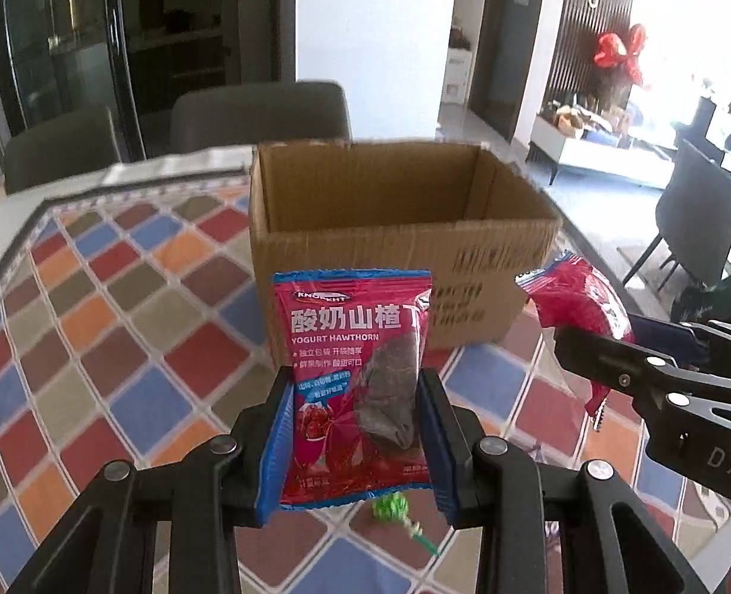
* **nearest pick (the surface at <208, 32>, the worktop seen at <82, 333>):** The worktop seen at <82, 333>.
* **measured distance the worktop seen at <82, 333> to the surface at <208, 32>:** 314 cm.
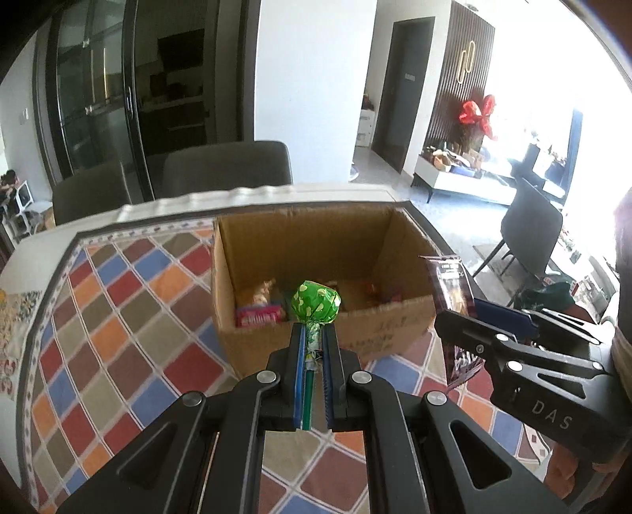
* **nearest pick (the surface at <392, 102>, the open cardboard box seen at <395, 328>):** The open cardboard box seen at <395, 328>.
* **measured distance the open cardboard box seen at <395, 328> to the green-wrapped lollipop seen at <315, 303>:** 15 cm.
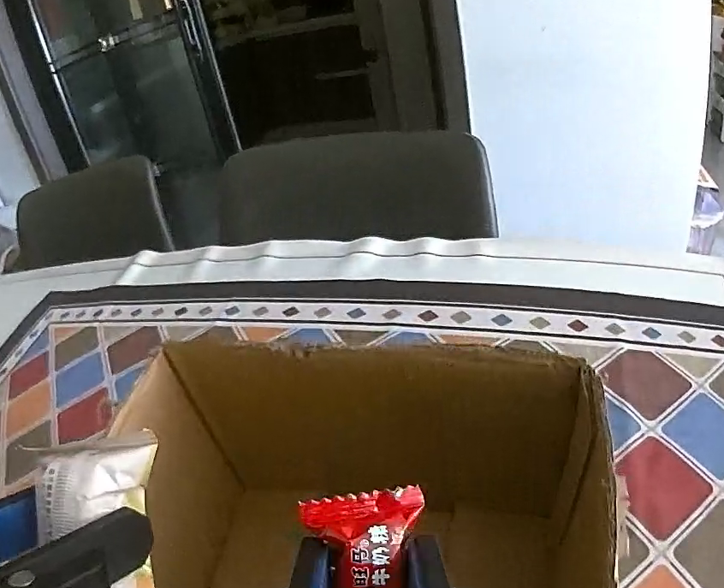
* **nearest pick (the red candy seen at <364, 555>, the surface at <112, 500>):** The red candy seen at <364, 555>.
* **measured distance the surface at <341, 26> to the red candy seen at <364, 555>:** 334 cm.
